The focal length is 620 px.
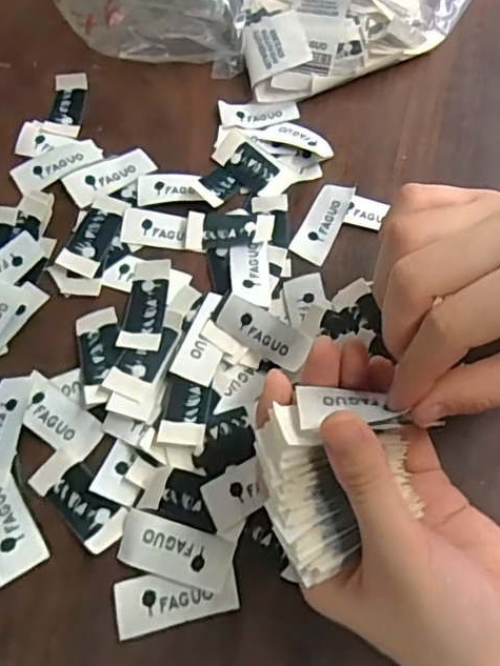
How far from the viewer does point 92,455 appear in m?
0.299

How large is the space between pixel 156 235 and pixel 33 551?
0.152 metres

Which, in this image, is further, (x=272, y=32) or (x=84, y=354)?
(x=272, y=32)

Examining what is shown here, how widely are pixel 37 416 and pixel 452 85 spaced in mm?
295

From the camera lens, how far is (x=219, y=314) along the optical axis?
1.006ft

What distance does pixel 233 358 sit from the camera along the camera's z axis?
30.6cm

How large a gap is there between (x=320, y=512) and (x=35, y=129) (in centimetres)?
26.3

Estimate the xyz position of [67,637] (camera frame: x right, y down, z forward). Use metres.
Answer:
(-0.069, 0.115, 0.278)

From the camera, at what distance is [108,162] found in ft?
1.149

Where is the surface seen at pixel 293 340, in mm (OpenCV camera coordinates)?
(21, 3, 301)

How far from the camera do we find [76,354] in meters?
0.315

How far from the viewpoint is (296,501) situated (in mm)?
235

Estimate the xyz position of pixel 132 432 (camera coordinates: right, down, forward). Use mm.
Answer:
(-51, 42, 299)

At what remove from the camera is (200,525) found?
11.22 inches

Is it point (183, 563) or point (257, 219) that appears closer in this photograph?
point (183, 563)

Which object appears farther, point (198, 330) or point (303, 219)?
point (303, 219)

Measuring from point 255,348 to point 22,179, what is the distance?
0.534 ft

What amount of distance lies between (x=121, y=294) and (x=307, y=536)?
0.154 m

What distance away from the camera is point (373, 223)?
1.073 feet

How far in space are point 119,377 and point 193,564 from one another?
8.6cm

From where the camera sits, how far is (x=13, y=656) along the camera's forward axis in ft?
0.908

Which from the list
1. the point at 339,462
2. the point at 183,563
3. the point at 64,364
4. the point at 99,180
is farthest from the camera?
the point at 99,180

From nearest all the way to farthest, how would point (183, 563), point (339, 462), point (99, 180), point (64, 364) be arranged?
point (339, 462)
point (183, 563)
point (64, 364)
point (99, 180)
